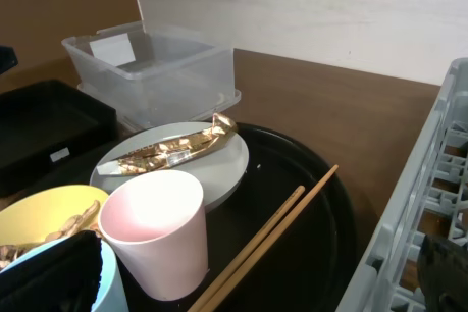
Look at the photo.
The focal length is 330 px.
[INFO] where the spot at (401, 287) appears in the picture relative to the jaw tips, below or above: below
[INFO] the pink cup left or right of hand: left
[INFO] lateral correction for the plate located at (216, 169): left
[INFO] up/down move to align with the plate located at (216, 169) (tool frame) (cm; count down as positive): 14.3
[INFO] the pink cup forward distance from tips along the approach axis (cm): 14.4
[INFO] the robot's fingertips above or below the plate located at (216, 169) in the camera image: below
